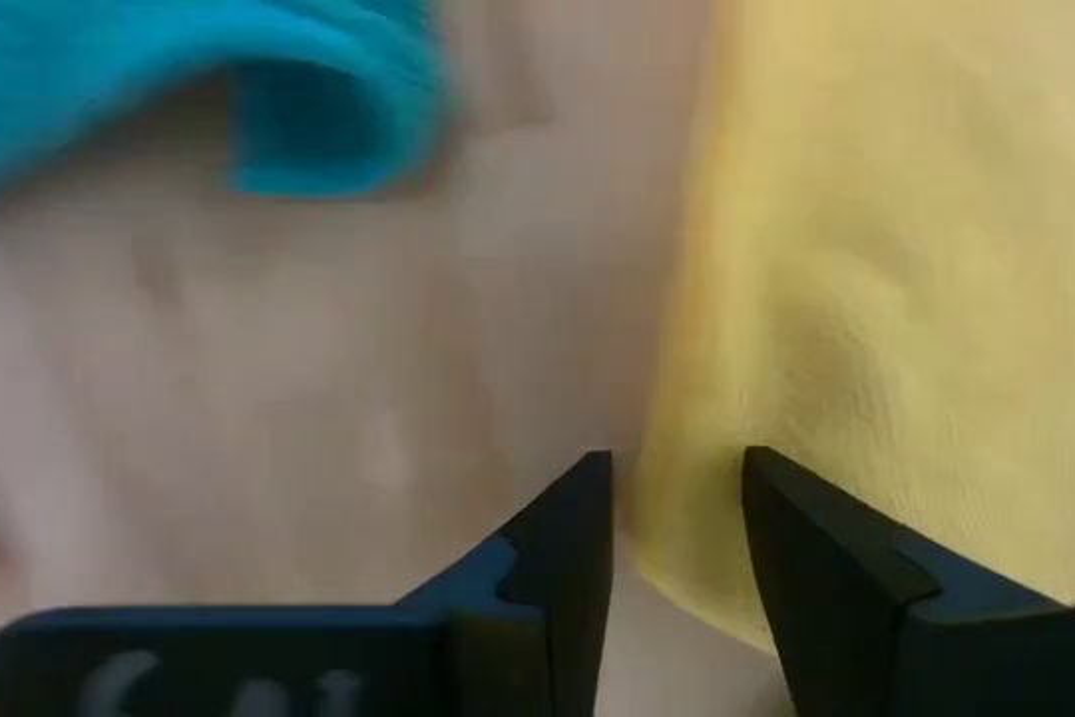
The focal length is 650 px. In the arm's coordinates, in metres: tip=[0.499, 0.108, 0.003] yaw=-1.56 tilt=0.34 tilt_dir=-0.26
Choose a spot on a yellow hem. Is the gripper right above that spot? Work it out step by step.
Yellow hem: at (673, 528)
Spot straight below the gripper: (674, 477)
Offset right in the picture ≈ -0.001 m
Offset up in the picture ≈ -0.007 m
Picture right, in the arm's axes = (cos(yaw), sin(yaw)) = (cos(-1.56), sin(-1.56)) = (0.011, -1.000)
Picture up, in the arm's axes = (-sin(yaw), cos(yaw)) = (1.000, 0.011)
Move = offset right × picture right + offset up × picture up = -0.001 × (0.011, -1.000) + (-0.007) × (1.000, 0.011) = (-0.007, 0.001) m
New position = tip + move = (0.499, 0.108) + (-0.007, 0.001) = (0.492, 0.109) m
Length of the move = √((-0.007)² + 0.001²) = 0.007 m
Lined up (within 0.02 m)? 0.007 < 0.02, so yes
